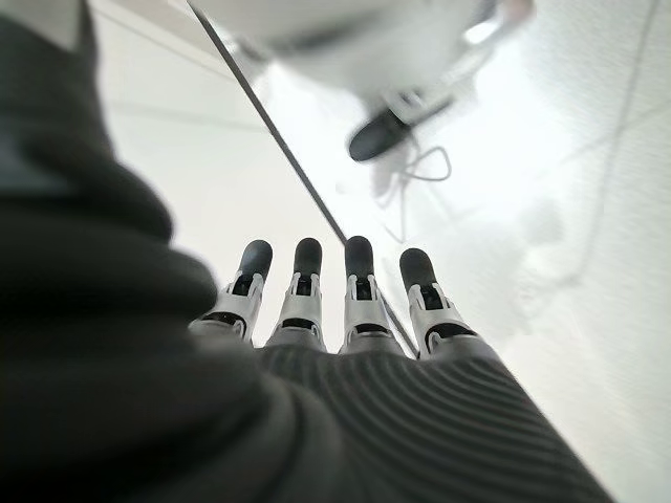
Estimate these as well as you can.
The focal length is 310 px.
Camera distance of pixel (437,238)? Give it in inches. approximately 21.6 inches
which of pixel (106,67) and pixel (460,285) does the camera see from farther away pixel (460,285)
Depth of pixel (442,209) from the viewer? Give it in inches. approximately 20.9 inches
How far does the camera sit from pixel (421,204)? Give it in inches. approximately 21.5 inches
